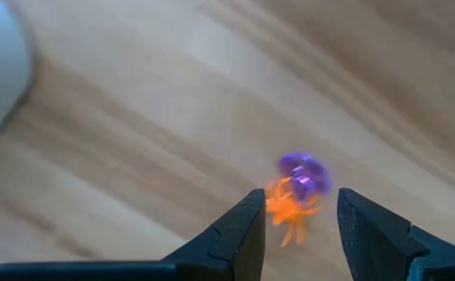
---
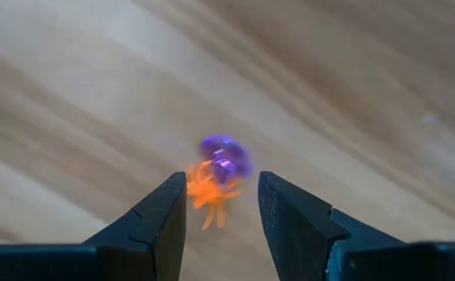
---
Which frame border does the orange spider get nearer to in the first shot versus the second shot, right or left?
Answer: right
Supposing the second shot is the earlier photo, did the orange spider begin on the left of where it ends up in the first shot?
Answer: yes
